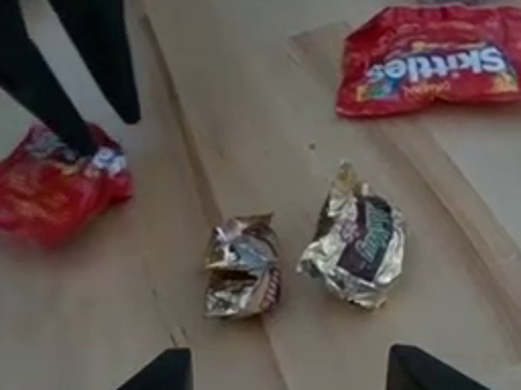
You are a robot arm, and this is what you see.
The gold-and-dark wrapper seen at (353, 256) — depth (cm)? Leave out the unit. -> 21.9
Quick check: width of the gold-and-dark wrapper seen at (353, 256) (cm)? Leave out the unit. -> 3.0
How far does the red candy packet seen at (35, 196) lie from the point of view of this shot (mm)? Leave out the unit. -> 264
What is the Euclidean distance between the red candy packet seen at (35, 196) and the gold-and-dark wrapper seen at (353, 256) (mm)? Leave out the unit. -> 127
